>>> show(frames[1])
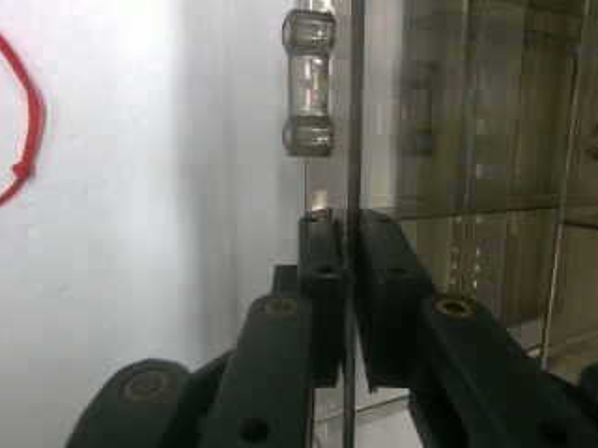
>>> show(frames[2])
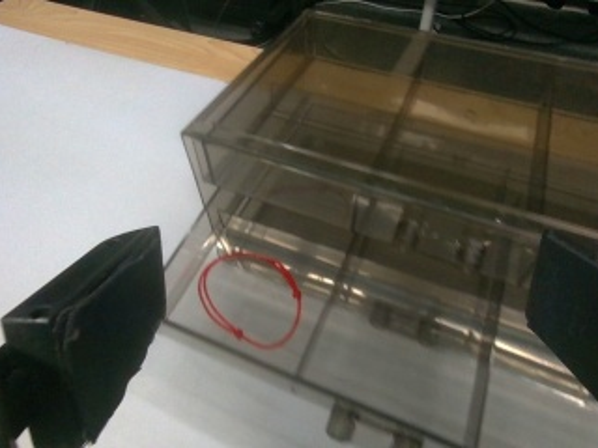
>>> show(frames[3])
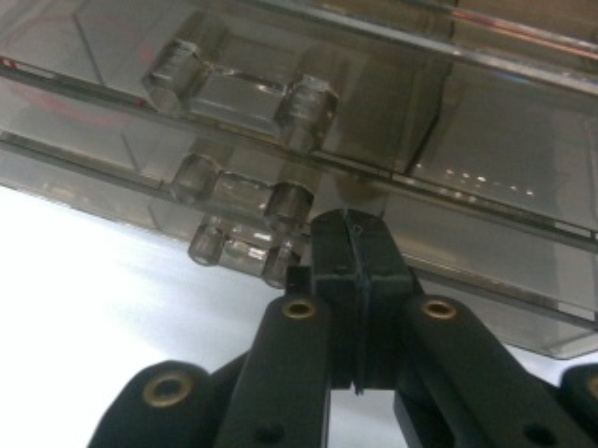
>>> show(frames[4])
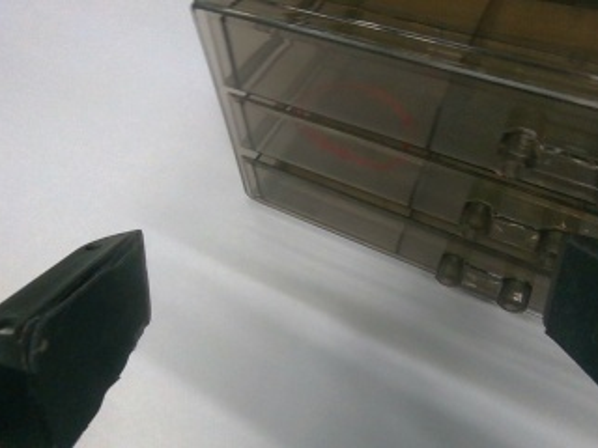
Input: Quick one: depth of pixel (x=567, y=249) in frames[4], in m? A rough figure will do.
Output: 0.08 metres
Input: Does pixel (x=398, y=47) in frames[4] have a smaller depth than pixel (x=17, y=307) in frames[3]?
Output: yes
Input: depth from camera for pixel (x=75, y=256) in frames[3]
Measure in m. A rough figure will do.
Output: 0.15 metres
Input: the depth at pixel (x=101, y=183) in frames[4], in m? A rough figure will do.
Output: 0.23 metres
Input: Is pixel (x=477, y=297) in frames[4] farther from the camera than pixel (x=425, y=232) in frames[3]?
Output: yes
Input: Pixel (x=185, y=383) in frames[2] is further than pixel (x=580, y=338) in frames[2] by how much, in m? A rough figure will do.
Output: 0.14 metres
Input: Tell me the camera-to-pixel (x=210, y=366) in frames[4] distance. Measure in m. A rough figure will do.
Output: 0.17 metres
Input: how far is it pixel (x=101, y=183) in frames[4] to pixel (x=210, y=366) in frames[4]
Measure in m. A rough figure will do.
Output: 0.12 metres
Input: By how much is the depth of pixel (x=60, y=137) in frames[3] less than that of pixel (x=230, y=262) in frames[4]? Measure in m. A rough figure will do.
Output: 0.08 metres
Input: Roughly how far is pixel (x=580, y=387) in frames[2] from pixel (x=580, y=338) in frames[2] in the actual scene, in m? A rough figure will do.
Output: 0.16 metres
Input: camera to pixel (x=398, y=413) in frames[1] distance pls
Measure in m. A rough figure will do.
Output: 0.21 metres
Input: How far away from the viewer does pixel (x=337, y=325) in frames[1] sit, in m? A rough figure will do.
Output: 0.08 metres
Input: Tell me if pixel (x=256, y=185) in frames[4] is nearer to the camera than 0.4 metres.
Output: yes
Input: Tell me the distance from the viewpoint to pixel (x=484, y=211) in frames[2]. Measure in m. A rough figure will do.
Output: 0.15 metres
